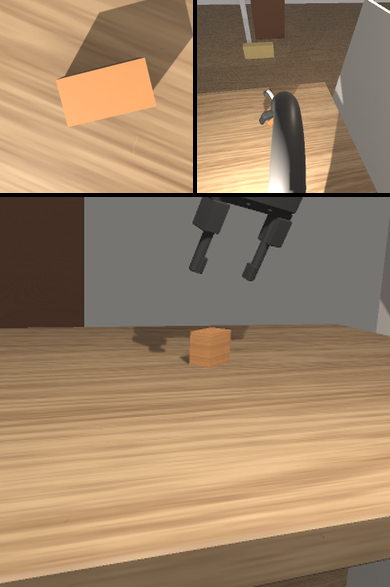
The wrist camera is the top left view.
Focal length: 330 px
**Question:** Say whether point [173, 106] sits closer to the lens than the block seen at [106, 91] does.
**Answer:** No

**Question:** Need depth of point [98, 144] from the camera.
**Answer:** That's 22.3 cm.

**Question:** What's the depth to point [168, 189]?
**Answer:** The camera is 22.5 cm from point [168, 189].

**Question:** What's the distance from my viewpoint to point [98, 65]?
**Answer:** Approximately 21.7 cm.

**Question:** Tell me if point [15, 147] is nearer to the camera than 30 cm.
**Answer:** Yes

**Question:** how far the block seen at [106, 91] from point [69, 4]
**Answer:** approx 6.9 cm

